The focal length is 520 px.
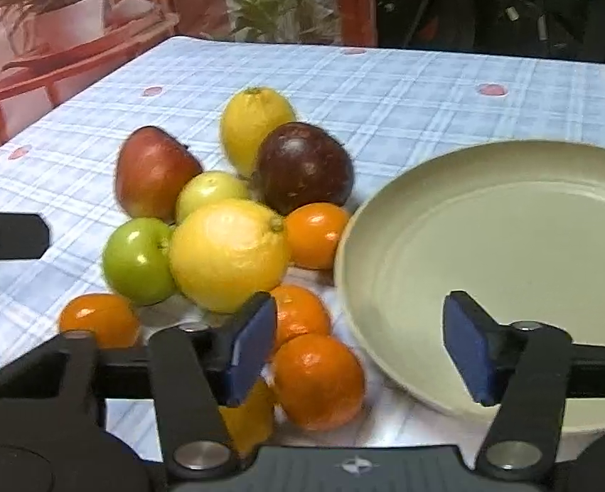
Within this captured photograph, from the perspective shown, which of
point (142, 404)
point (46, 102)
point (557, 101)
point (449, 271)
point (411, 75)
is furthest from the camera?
point (46, 102)

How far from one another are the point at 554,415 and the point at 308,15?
1.187 m

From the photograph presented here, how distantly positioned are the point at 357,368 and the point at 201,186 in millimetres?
142

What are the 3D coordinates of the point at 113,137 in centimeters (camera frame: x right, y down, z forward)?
(-17.5, -9.4, 46.0)

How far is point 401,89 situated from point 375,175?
0.450 feet

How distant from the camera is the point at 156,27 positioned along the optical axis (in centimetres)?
94.5

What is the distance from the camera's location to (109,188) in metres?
0.383

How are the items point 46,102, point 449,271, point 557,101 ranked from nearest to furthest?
point 449,271
point 557,101
point 46,102

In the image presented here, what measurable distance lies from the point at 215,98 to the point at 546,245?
0.346m

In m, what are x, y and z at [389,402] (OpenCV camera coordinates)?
(0.033, 0.063, 0.203)

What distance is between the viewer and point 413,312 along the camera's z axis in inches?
9.34

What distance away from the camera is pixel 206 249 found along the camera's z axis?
235mm

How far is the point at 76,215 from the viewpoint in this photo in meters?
0.359

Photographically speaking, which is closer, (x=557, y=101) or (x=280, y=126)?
(x=280, y=126)

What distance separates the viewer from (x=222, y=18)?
1.012m

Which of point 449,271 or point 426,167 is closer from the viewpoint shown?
point 449,271

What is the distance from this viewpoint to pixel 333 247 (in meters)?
0.265

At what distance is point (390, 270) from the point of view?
26.1cm

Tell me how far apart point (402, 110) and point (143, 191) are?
0.695ft

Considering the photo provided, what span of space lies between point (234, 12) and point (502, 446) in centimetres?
109.7

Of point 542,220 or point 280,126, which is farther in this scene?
point 280,126

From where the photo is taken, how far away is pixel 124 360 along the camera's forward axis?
8.9cm

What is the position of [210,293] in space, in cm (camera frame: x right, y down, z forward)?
(-4.2, 2.2, 24.1)
